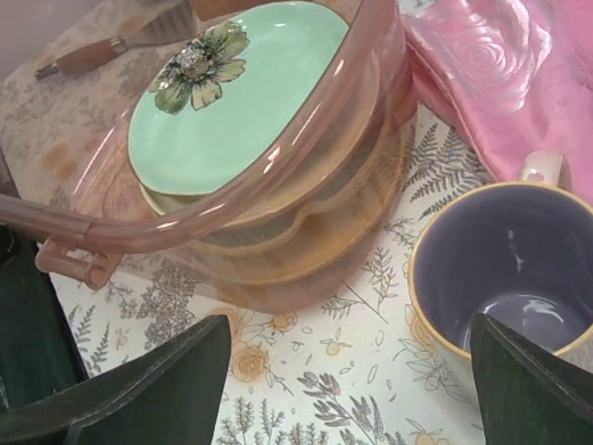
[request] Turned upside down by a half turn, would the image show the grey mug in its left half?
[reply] Yes.
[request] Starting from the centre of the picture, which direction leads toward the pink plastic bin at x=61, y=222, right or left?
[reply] Left.
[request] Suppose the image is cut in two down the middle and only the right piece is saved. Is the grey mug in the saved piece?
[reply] Yes.
